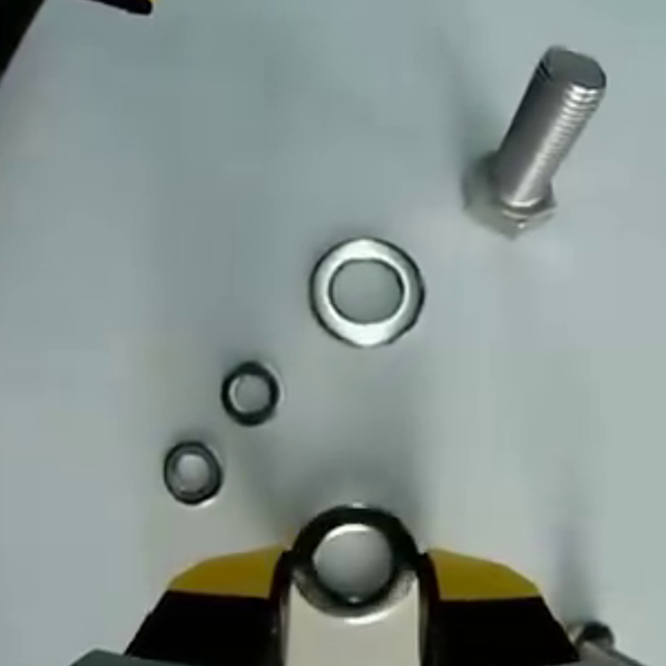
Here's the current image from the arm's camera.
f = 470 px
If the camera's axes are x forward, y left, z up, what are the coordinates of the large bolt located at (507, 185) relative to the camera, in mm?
(133, -53, 51)
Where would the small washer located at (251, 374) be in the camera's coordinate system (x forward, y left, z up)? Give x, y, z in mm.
(137, 25, -7)
